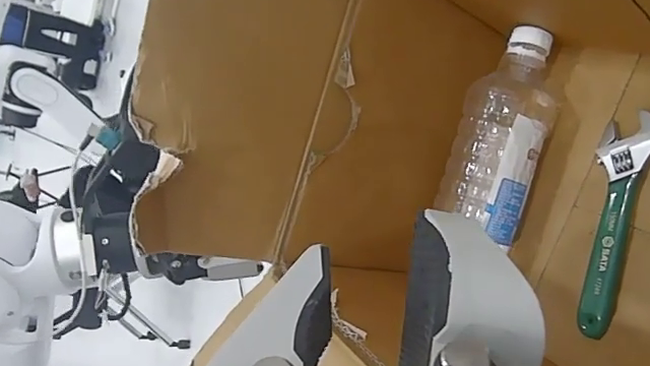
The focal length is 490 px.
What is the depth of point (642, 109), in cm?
32.1
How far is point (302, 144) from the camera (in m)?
0.34
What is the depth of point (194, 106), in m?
0.30
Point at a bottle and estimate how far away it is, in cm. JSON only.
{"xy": [496, 142], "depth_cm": 36.0}
